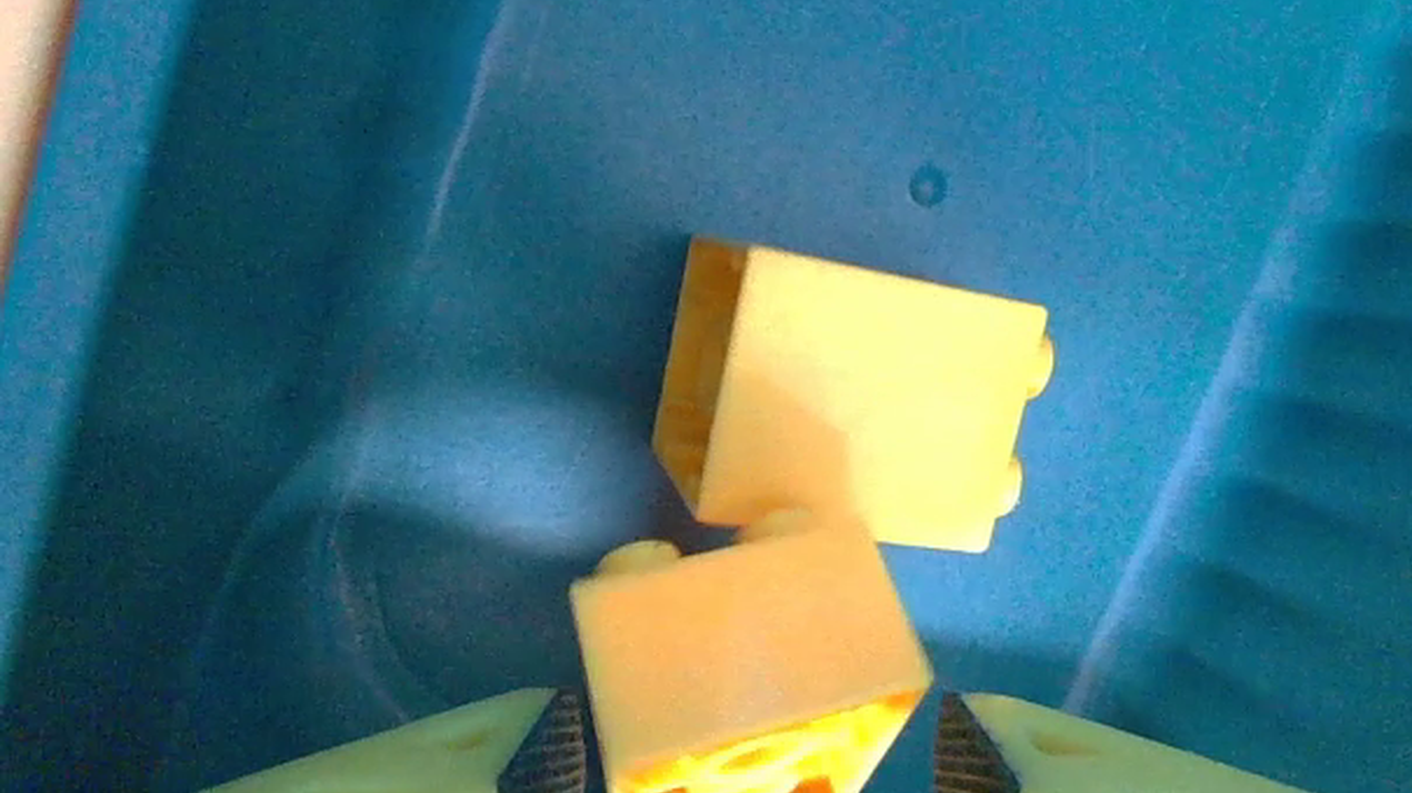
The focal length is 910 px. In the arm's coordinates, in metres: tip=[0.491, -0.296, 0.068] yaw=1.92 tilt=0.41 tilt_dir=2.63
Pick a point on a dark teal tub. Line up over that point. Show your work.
Dark teal tub: at (1051, 57)
Where the gripper would land: (759, 738)
Gap right in the picture ≈ 0.061 m
Gap up in the picture ≈ 0.076 m
Picture right, in the arm's axes = (cos(yaw), sin(yaw)) = (cos(1.92), sin(1.92)) = (-0.342, 0.940)
Picture up, in the arm's axes = (-sin(yaw), cos(yaw)) = (-0.940, -0.342)
Move = gap right · picture right + gap up · picture up = 0.061 · (-0.342, 0.940) + 0.076 · (-0.940, -0.342) = (-0.092, 0.031) m
Target = tip + move = (0.491, -0.296) + (-0.092, 0.031) = (0.399, -0.265) m
Distance to move = √((-0.092)² + 0.031²) = 0.097 m
Lined up already (within 0.02 m)? 0.097 ≥ 0.02, so no
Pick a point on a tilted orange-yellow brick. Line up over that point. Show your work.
Tilted orange-yellow brick: at (743, 696)
Where the gripper would land: (759, 738)
Gap right in the picture ≈ -0.003 m
Gap up in the picture ≈ 0.009 m
Picture right, in the arm's axes = (cos(yaw), sin(yaw)) = (cos(1.92), sin(1.92)) = (-0.342, 0.940)
Picture up, in the arm's axes = (-sin(yaw), cos(yaw)) = (-0.940, -0.342)
Move = gap right · picture right + gap up · picture up = -0.003 · (-0.342, 0.940) + 0.009 · (-0.940, -0.342) = (-0.007, -0.006) m
Target = tip + move = (0.491, -0.296) + (-0.007, -0.006) = (0.484, -0.302) m
Distance to move = √((-0.007)² + (-0.006)²) = 0.009 m
Lined up already (within 0.02 m)? 0.009 < 0.02, so yes
